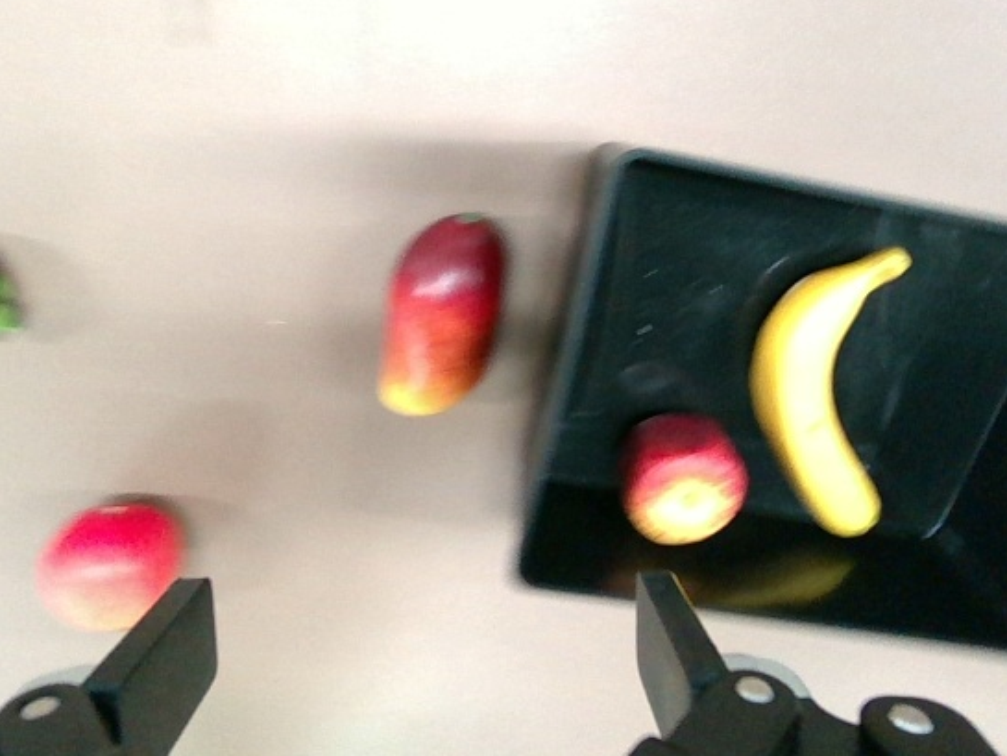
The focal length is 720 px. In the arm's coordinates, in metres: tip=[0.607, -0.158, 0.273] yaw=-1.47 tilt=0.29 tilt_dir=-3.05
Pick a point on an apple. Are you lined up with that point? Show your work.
Apple: at (684, 474)
Spot straight below the gripper: (454, 280)
Gap right in the picture ≈ 0.127 m
Gap up in the picture ≈ -0.116 m
Picture right, in the arm's axes = (cos(yaw), sin(yaw)) = (cos(-1.47), sin(-1.47)) = (0.101, -0.995)
Picture up, in the arm's axes = (-sin(yaw), cos(yaw)) = (0.995, 0.101)
Move = gap right · picture right + gap up · picture up = 0.127 · (0.101, -0.995) + (-0.116) · (0.995, 0.101) = (-0.103, -0.138) m
New position = tip + move = (0.607, -0.158) + (-0.103, -0.138) = (0.504, -0.296) m
Distance to move = √((-0.103)² + (-0.138)²) = 0.172 m
Lined up (within 0.02 m)? 0.172 ≥ 0.02, so no
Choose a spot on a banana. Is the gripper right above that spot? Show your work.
Banana: at (791, 372)
Spot straight below the gripper: (454, 280)
Gap right in the picture ≈ 0.192 m
Gap up in the picture ≈ -0.068 m
Picture right, in the arm's axes = (cos(yaw), sin(yaw)) = (cos(-1.47), sin(-1.47)) = (0.101, -0.995)
Picture up, in the arm's axes = (-sin(yaw), cos(yaw)) = (0.995, 0.101)
Move = gap right · picture right + gap up · picture up = 0.192 · (0.101, -0.995) + (-0.068) · (0.995, 0.101) = (-0.048, -0.198) m
New position = tip + move = (0.607, -0.158) + (-0.048, -0.198) = (0.559, -0.356) m
Distance to move = √((-0.048)² + (-0.198)²) = 0.204 m
Lined up (within 0.02 m)? 0.204 ≥ 0.02, so no
